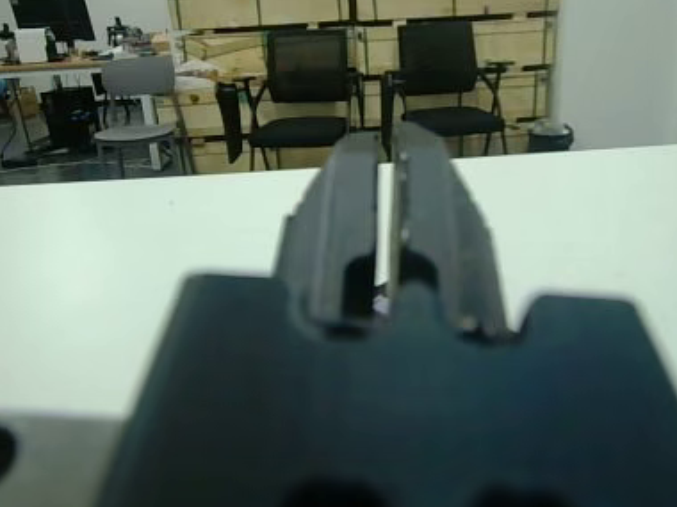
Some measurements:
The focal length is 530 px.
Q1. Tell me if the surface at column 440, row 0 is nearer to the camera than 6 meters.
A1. Yep

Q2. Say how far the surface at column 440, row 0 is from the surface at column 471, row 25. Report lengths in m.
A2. 0.30 meters

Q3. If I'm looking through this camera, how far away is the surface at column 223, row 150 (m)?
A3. 2.57 meters

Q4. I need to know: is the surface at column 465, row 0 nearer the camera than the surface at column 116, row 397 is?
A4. Nope

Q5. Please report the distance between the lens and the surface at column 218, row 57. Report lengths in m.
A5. 2.71 meters

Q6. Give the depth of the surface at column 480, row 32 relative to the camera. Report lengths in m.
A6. 2.58 meters

